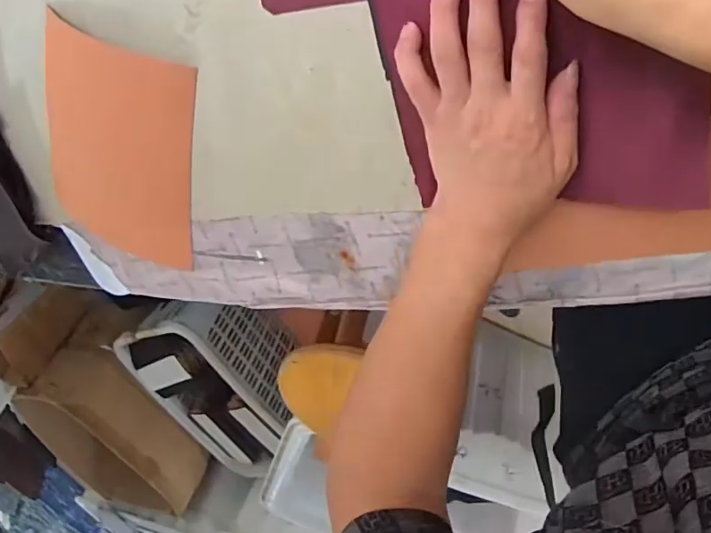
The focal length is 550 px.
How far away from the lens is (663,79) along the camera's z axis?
29.6cm

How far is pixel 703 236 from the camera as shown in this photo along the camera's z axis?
1.188ft

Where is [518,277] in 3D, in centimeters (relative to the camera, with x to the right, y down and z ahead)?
(13.6, 1.0, 44.6)

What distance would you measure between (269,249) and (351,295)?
0.296ft

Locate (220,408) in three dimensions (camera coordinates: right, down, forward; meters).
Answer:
(-0.471, 0.460, 1.729)

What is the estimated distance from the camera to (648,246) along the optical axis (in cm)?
38.4

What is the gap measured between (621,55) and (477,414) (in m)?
1.061

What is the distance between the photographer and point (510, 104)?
318 millimetres

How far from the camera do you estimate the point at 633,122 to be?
1.050ft

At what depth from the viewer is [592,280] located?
0.423 metres

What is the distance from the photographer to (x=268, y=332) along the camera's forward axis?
1.694 m

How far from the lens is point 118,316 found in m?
1.770

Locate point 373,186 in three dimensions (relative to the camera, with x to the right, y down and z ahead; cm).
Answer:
(1.4, -6.2, 43.0)

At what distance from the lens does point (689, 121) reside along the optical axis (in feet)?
0.983
